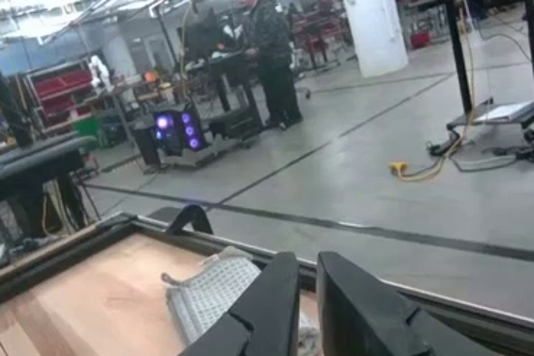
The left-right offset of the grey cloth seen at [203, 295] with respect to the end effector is 0.069 meters left.
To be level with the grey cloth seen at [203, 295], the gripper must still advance 0.315 meters.
